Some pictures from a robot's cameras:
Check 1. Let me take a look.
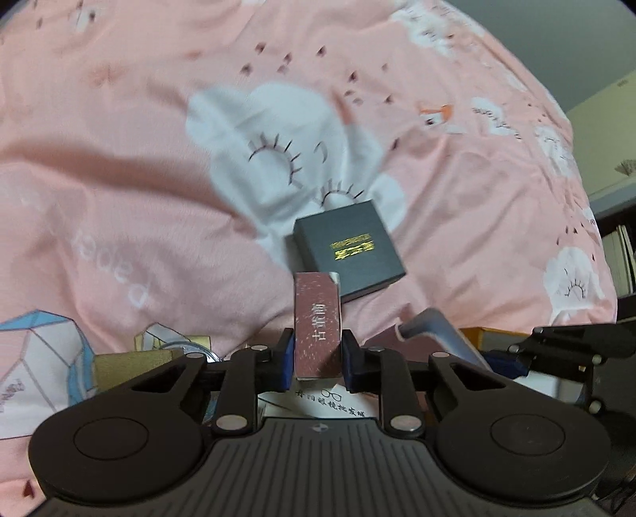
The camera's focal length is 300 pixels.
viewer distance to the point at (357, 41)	34.4 centimetres.
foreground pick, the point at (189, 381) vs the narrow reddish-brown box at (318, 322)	The point at (189, 381).
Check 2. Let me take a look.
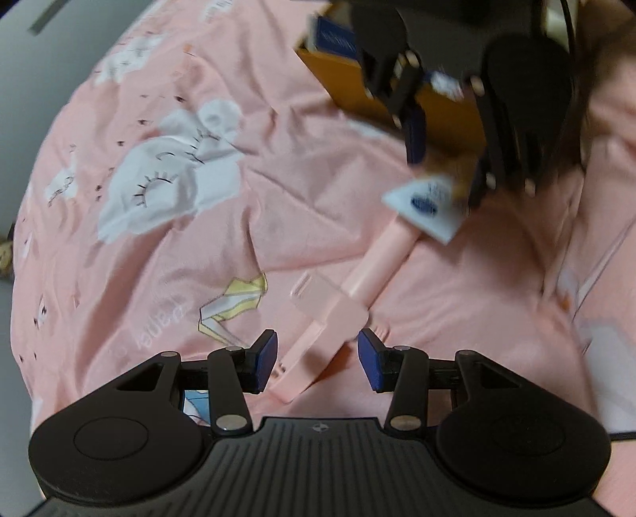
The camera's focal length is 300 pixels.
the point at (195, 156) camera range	31.7 centimetres.
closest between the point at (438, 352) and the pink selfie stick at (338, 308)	The point at (438, 352).
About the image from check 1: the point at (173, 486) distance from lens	4.0 centimetres.
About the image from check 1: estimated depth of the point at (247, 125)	22.2 centimetres.
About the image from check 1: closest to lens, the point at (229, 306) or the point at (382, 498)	The point at (382, 498).
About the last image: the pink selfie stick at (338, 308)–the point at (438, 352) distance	7.3 centimetres.
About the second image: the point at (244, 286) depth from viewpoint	26.7 centimetres.
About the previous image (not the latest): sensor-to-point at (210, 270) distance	21.2 centimetres.
